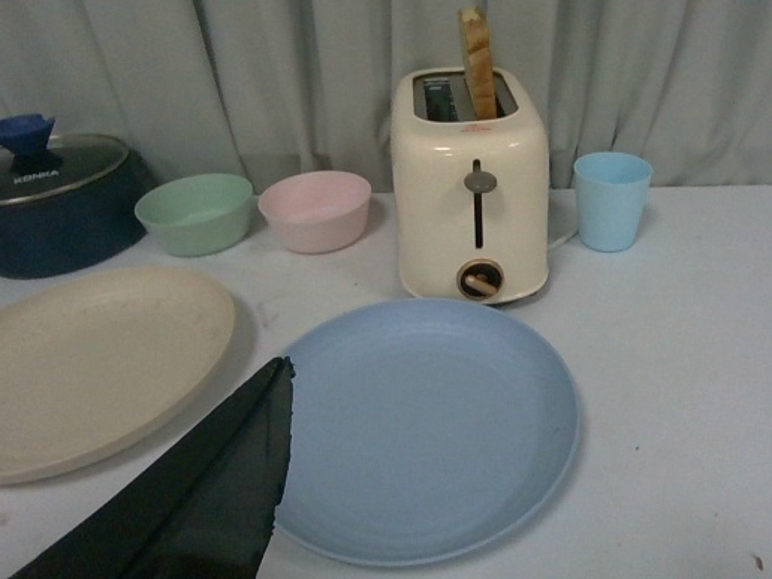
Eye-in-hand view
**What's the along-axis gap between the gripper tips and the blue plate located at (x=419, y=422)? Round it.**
~22 cm.

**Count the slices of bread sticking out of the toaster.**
There is one slice of bread sticking out of the toaster.

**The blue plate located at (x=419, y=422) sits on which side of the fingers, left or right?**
Left.

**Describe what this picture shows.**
A white tabletop in front of a grey curtain holds a cream toaster with bread in it, along with plates, bowls, a cup and a lidded pot, while a dark gripper finger reaches in from the lower left.

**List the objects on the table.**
Pot, two bowls, two plates, toaster, bread, cup

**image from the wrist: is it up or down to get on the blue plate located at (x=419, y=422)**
Down.

